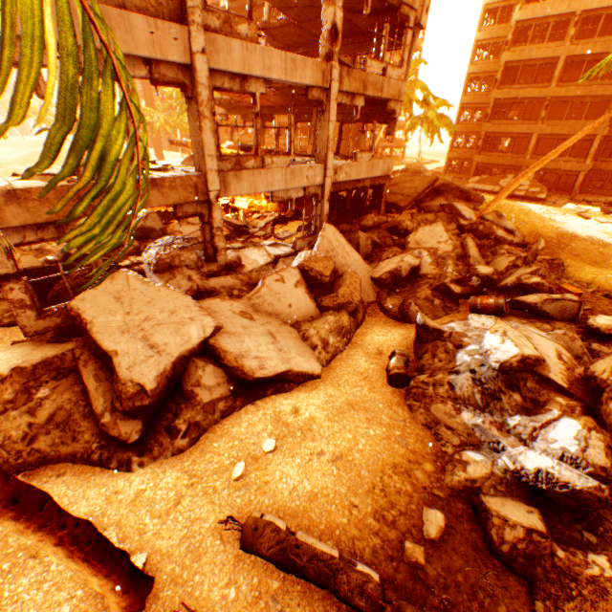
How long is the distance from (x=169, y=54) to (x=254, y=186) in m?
3.63

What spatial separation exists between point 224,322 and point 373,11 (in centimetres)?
1460

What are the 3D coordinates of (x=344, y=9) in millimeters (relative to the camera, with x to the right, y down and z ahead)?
(1606, -12311, 12688)

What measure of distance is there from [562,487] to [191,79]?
10854 millimetres

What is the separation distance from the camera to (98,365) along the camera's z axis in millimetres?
6207

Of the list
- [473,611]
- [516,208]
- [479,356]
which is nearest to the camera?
[473,611]

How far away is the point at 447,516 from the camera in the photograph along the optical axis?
16.6 ft

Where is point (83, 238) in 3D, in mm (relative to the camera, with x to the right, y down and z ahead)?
(-1075, -326, 1479)

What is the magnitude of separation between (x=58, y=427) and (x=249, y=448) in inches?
145

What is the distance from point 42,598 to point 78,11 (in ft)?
20.8

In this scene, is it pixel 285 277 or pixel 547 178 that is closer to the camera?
pixel 285 277

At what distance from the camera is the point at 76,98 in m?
1.22

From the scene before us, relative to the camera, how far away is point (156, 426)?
19.5ft

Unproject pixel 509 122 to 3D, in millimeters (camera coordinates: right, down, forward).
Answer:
(20991, -18916, 31609)

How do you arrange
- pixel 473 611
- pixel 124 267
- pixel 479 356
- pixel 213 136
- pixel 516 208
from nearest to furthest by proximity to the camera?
pixel 473 611 < pixel 479 356 < pixel 213 136 < pixel 124 267 < pixel 516 208

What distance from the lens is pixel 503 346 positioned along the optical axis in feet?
20.2

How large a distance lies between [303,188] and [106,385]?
876 centimetres

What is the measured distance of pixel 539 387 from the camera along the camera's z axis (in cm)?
615

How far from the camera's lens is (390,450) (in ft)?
19.1

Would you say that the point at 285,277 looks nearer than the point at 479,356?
No

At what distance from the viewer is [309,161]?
1334cm

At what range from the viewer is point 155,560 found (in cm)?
437

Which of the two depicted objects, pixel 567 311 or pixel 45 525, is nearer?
pixel 45 525
